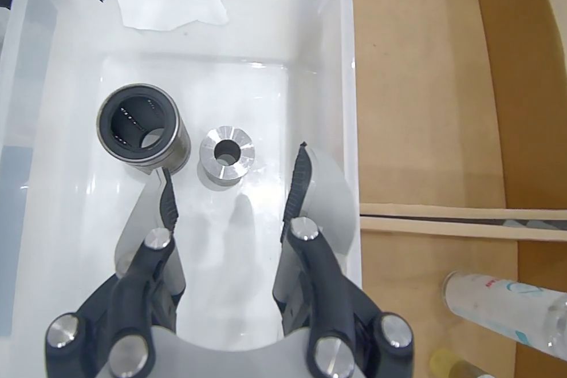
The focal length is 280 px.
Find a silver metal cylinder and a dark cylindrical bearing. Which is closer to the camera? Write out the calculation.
Silver metal cylinder: pixel (226, 149), depth ≈ 20.0 cm
Dark cylindrical bearing: pixel (142, 128), depth ≈ 22.4 cm
Compare the depths: 20.0 < 22.4
Closer: silver metal cylinder
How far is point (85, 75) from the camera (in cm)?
24.0
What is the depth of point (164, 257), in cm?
8.3
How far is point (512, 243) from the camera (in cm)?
24.3
